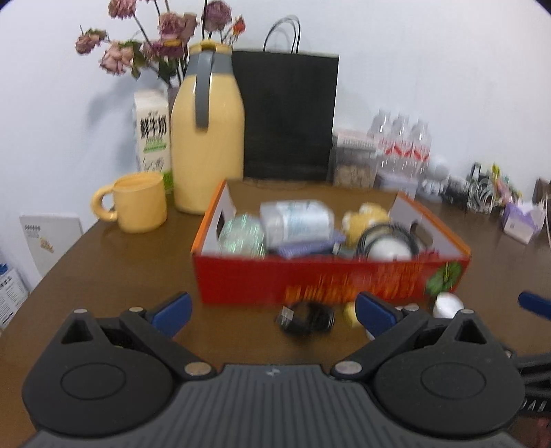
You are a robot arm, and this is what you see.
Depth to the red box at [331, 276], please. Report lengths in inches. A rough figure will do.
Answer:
roughly 10 in
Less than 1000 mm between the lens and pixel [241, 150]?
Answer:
yes
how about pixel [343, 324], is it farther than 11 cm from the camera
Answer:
yes
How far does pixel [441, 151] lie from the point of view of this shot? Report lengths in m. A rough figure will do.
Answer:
roughly 0.66 m
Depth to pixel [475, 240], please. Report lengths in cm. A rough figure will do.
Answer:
roughly 45 cm
